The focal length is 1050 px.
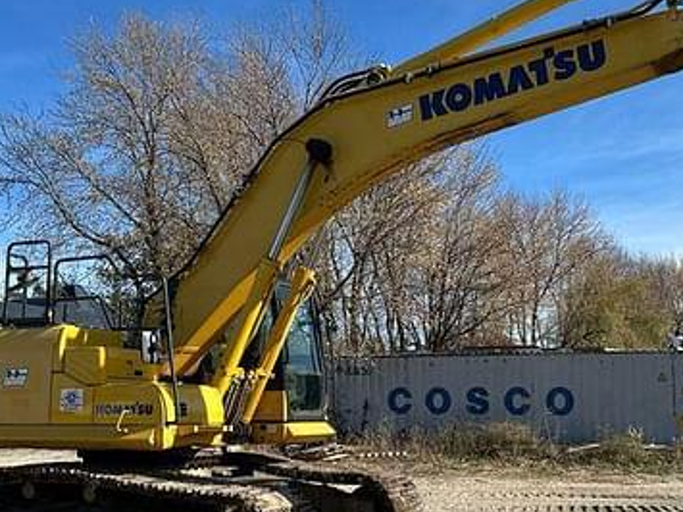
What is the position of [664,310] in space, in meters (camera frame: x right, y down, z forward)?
(18.23, 3.09, 58.08)

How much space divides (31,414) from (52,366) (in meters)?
0.45

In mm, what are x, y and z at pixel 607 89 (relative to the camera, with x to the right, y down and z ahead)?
(2083, -1307, 8120)

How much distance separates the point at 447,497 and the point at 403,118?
7193 millimetres

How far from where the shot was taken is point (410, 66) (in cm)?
909

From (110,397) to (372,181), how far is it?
2869 millimetres

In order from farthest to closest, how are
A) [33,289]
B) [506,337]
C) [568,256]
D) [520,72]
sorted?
[568,256]
[506,337]
[33,289]
[520,72]

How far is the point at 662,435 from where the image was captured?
20749mm

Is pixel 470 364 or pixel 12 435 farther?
pixel 470 364

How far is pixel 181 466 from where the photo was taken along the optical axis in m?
9.62

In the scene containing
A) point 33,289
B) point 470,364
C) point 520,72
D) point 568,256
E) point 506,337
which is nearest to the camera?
point 520,72

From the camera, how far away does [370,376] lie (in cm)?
2318

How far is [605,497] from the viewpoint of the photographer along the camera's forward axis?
14.5 m

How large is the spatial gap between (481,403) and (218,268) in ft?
44.6

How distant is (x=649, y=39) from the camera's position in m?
7.86

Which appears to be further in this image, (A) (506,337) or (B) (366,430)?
(A) (506,337)

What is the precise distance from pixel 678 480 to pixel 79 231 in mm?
16805

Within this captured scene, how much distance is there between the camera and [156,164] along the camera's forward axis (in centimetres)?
2755

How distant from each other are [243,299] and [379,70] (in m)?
2.36

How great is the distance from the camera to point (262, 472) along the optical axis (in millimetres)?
9935

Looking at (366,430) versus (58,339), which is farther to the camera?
(366,430)

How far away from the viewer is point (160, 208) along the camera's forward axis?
1079 inches

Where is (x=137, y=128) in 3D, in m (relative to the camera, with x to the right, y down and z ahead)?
(-5.27, -3.32, 27.67)
